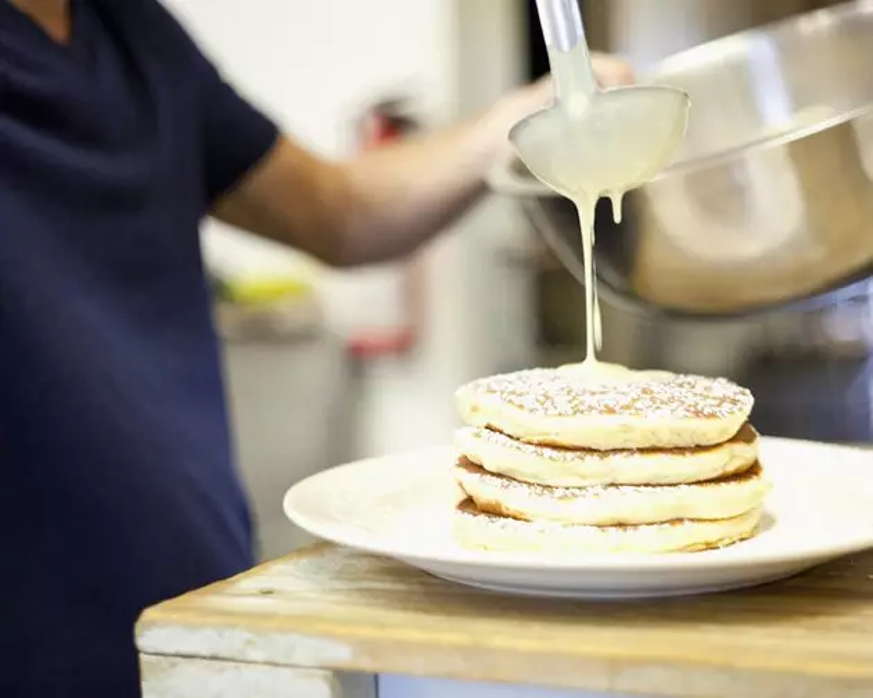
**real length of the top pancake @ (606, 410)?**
About 12 cm

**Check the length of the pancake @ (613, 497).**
About 13 cm

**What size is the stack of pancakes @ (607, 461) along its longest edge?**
About 13 cm

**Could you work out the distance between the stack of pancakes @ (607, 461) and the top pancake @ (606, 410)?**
About 2 cm

